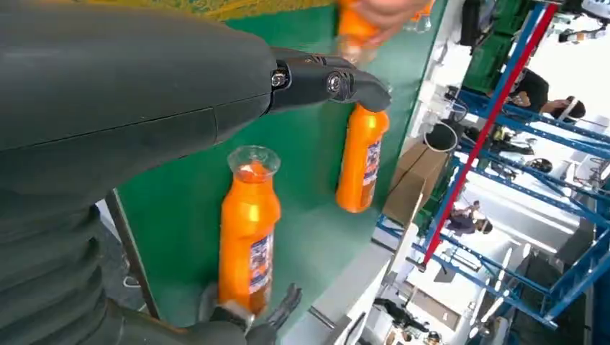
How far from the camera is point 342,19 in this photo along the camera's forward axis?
0.439 m

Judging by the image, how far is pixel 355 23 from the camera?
0.434 meters

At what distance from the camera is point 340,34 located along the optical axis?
0.452 metres

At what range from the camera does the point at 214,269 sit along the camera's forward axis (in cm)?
45.2

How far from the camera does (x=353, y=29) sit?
441 mm
